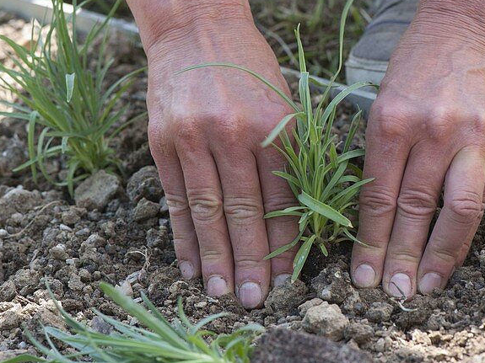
> please estimate depth for the grass-like plant at <317, 155>
Its depth is about 0.796m.
